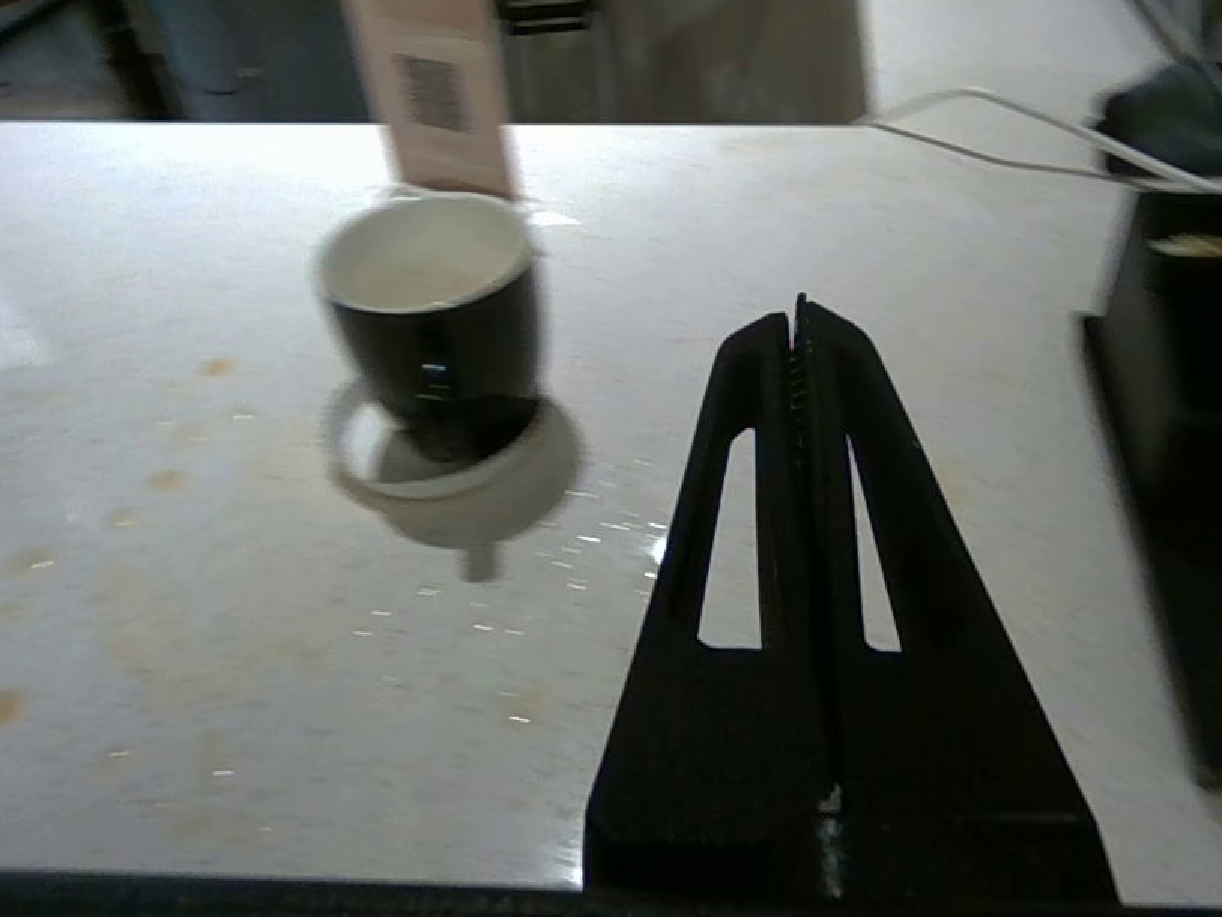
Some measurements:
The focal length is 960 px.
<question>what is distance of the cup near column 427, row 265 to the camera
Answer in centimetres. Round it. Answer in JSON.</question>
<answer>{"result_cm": 43}</answer>
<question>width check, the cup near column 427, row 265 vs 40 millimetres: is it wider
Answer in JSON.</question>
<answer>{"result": true}</answer>
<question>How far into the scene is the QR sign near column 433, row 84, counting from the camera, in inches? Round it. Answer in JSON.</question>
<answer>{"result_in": 22}</answer>
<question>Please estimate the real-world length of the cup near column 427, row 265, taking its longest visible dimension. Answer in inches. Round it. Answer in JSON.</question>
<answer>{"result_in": 5}</answer>
